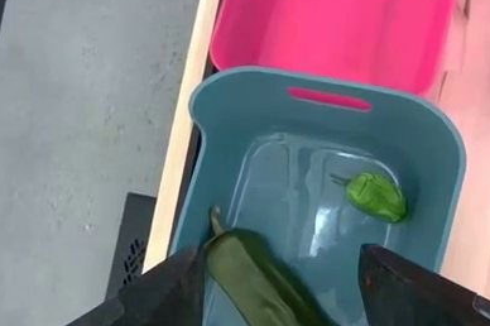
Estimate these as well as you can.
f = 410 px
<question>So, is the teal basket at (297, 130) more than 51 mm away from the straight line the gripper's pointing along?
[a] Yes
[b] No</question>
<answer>[b]</answer>
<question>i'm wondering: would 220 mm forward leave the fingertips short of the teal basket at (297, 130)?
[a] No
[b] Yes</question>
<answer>[a]</answer>
